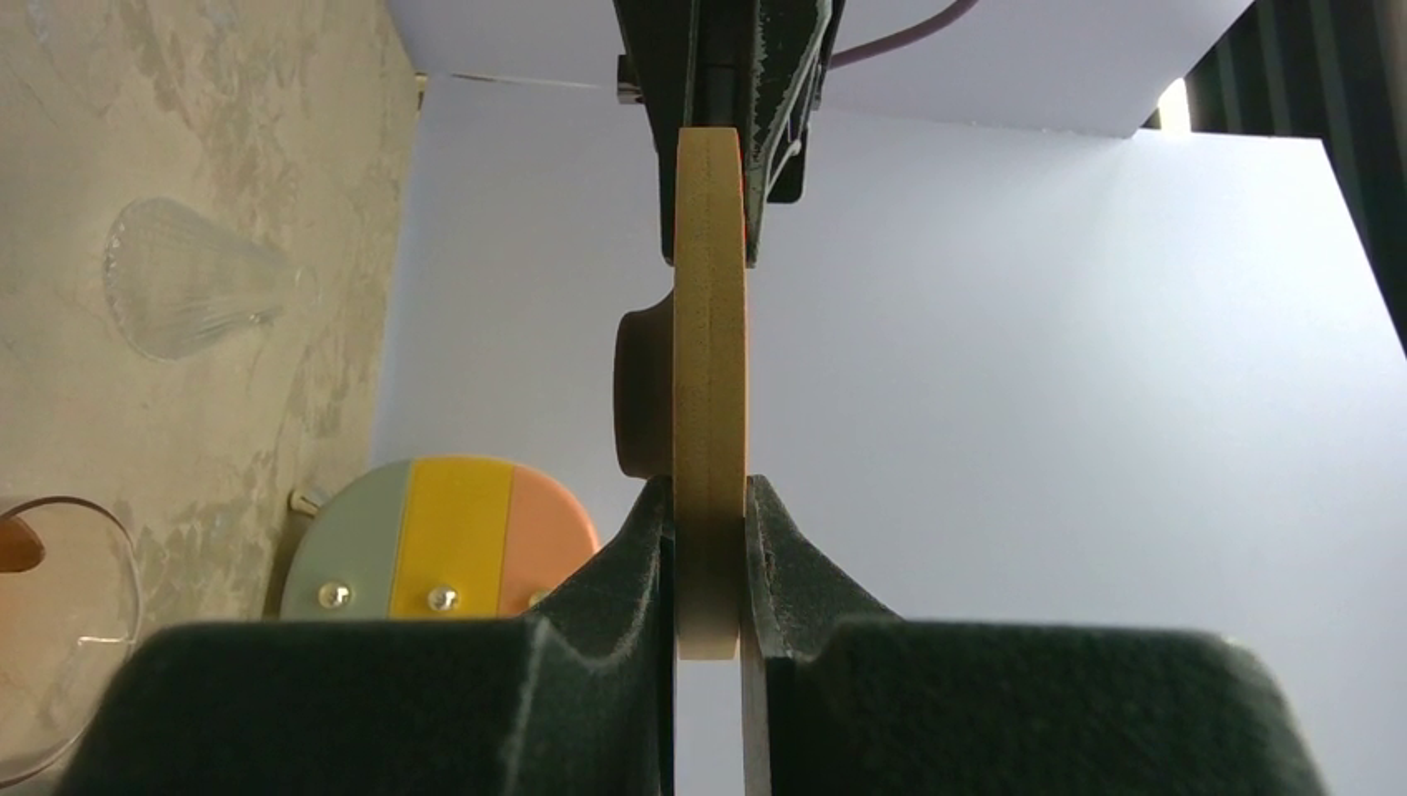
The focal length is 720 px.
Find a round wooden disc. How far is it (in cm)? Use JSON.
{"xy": [710, 256], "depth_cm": 11.5}
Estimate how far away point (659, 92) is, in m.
0.194
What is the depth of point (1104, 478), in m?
0.832
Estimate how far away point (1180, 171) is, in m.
0.966
